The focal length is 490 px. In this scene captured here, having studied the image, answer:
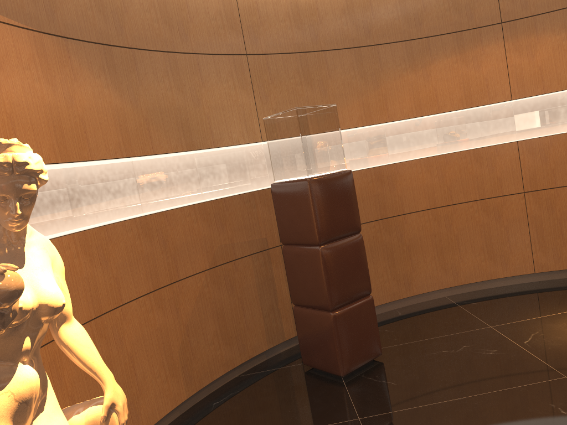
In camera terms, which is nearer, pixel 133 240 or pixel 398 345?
pixel 133 240

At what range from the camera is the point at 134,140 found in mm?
3339

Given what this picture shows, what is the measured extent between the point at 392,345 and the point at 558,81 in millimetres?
2987

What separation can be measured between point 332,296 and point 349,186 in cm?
81

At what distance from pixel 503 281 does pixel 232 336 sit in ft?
9.60

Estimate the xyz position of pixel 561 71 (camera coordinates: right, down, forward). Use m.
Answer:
(2.64, -1.35, 4.68)

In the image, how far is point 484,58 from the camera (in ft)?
15.7

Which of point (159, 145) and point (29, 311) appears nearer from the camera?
point (29, 311)

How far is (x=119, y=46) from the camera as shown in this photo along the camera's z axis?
10.9 ft

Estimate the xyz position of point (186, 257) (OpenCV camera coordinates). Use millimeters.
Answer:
(-715, 330, 3633)

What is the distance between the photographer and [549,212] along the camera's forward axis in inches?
192

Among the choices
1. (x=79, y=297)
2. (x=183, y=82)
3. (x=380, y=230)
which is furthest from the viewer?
(x=380, y=230)

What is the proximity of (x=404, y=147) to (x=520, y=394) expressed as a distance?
8.40 feet

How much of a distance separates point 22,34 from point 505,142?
4243mm

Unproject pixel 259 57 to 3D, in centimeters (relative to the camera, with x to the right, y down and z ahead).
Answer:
(-21, -134, 424)

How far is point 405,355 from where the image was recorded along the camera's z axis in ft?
12.5

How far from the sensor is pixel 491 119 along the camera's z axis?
4.85 meters

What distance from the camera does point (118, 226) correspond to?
3139 millimetres

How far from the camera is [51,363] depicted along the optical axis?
252cm

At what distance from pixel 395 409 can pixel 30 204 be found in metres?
2.50

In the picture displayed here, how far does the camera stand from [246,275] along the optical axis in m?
4.06

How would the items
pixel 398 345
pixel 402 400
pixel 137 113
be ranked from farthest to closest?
1. pixel 398 345
2. pixel 137 113
3. pixel 402 400
